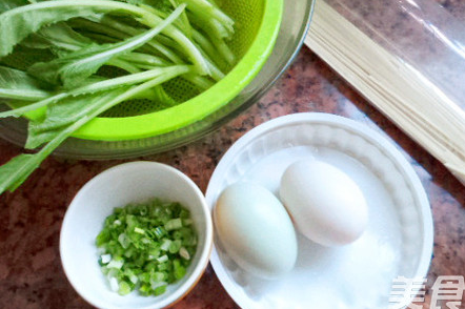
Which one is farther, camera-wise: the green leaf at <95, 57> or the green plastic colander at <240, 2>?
the green plastic colander

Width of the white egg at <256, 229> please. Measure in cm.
4 centimeters

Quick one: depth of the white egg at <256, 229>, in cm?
38 centimeters

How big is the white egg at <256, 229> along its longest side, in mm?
63 millimeters

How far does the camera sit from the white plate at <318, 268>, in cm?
41 centimeters

